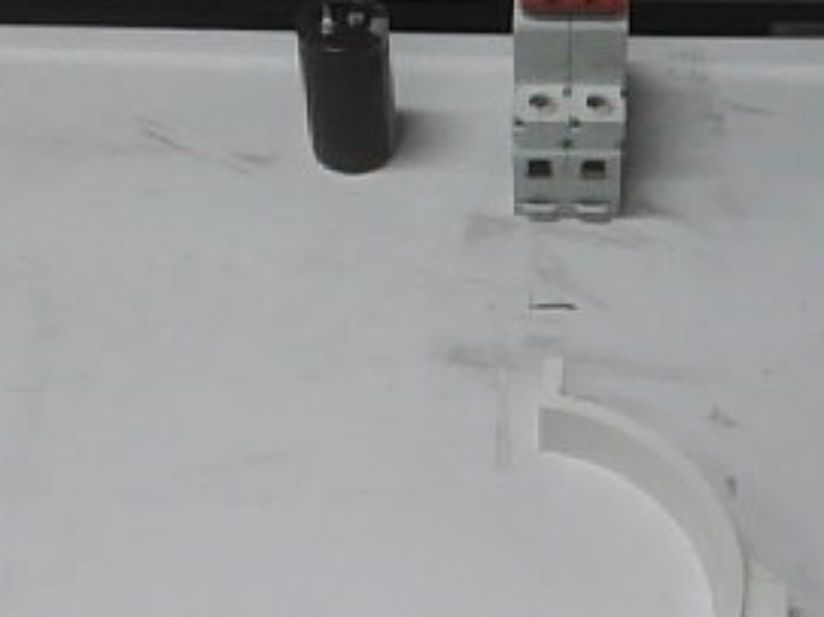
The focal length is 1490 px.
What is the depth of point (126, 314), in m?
0.478
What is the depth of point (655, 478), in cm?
43.4
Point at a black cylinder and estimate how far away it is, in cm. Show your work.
Location: (342, 28)
Edge pixels: (304, 87), (389, 81)
Apparent size = sqrt((389 - 304)^2 + (87 - 81)^2) = 85 px
Physical size: about 2.8 cm
Depth = focal length * physical size / apparent size = 1490 * 2.8 / 85 = 49.1 cm
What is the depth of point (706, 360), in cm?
46.4
